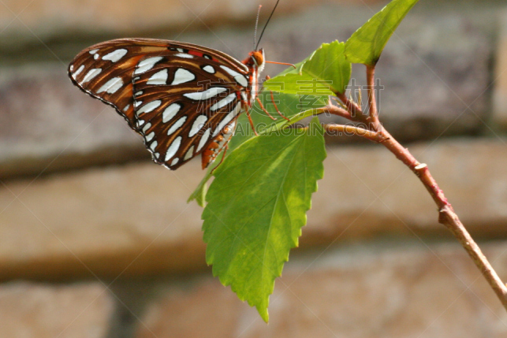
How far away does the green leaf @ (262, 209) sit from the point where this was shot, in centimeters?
11.8 centimeters
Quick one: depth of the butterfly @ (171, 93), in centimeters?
16.2 centimeters
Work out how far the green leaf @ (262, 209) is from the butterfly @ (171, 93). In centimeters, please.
5.3 centimeters
